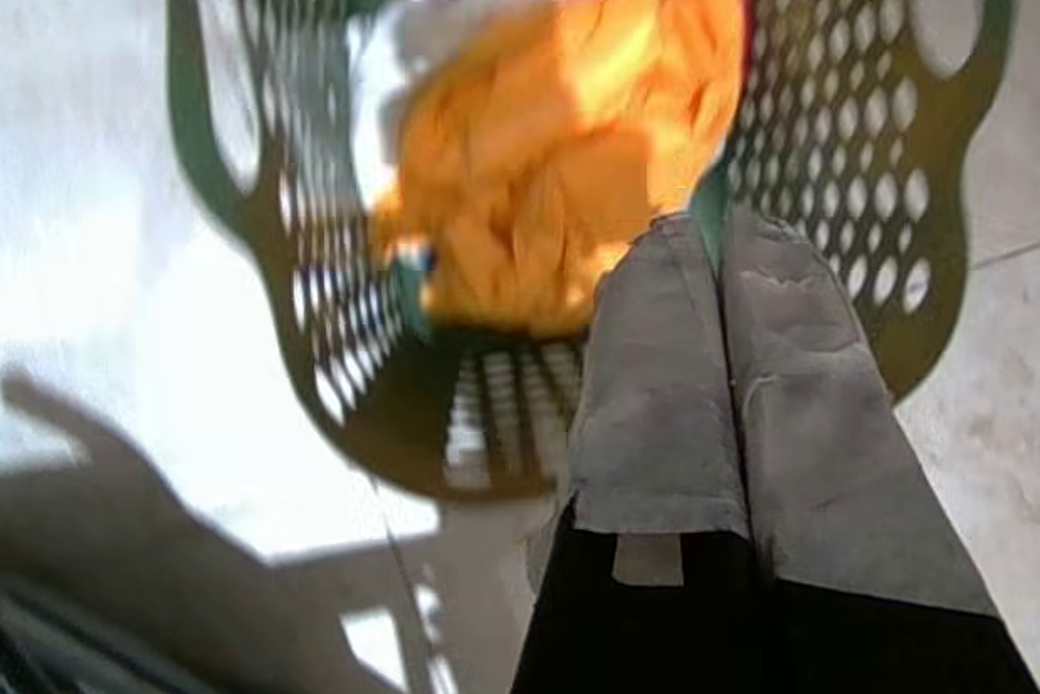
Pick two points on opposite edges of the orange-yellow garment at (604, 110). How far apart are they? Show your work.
Real size ≈ 14.5 cm
Edge pixels: (479, 37), (705, 169)
Size in the image = √((705 - 479)² + (169 - 37)²) = 262 px
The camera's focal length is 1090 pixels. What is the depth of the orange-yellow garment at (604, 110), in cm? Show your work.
Distance = focal length · real size / size in the image = 1090 · 14.5 / 262 = 60.3 cm
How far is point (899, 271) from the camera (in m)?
0.499
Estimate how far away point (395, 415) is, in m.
0.486
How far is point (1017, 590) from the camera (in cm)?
79.9
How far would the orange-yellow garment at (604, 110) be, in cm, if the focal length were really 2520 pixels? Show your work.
Distance = focal length · real size / size in the image = 2520 · 14.5 / 262 = 139.5 cm
